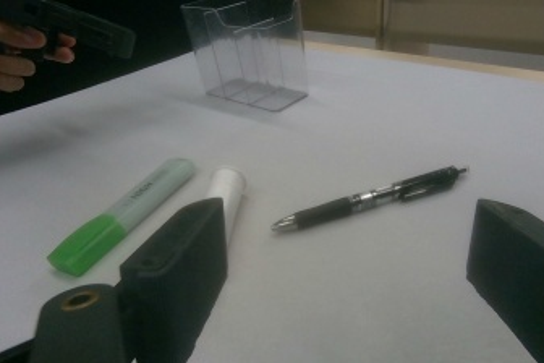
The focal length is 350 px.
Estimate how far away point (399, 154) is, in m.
0.30
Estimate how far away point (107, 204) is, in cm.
27.2
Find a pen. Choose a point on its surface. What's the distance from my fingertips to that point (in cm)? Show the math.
Where the fingertips would meet: pixel (343, 215), depth ≈ 11.2 cm
Pen: pixel (94, 239), depth ≈ 22.2 cm
Forward = object depth - fingertip depth = 22.2 - 11.2 = 11.0 cm
Right of the fingertips ≈ -14.9 cm
Down from the fingertips ≈ 2.2 cm
Distance = √(forward² + right² + down²) = √(11.0² + (-14.9)² + 2.2²) = 18.7 cm
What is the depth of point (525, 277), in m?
0.08
